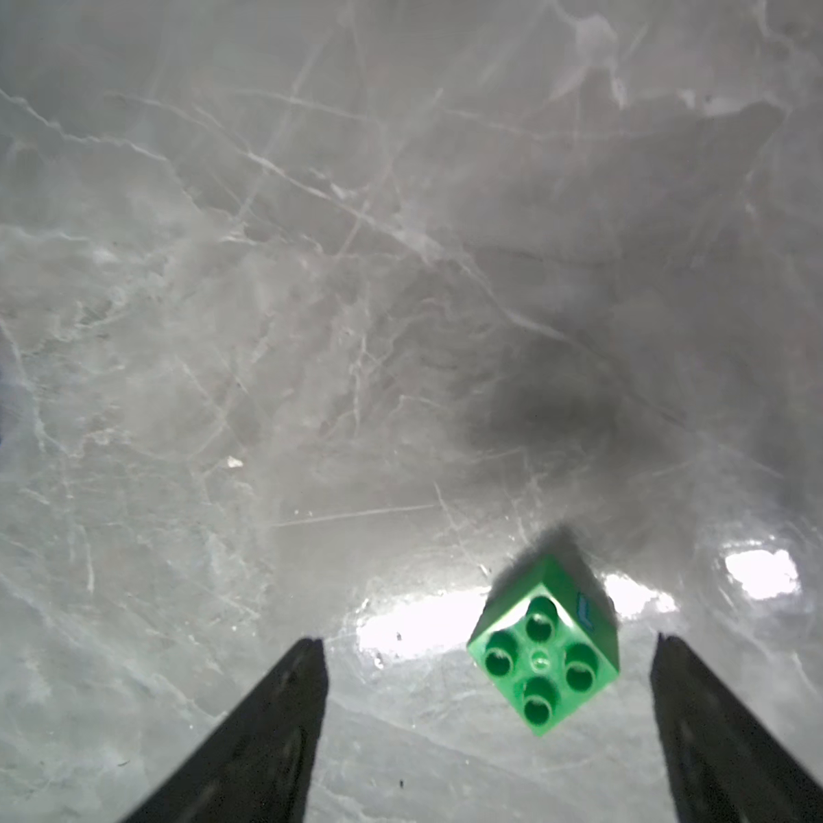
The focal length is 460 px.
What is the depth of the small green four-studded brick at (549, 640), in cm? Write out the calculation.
Physical span ≈ 3.6 cm
Edges: (496, 685), (595, 603)
Span in pixels = √((595 − 496)² + (685 − 603)²) = 129 px
Distance = focal length × physical span / span in pixels = 460 × 3.6 / 129 = 12.8 cm
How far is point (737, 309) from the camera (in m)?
0.13
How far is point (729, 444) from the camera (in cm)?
13.1
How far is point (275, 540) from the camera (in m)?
0.17
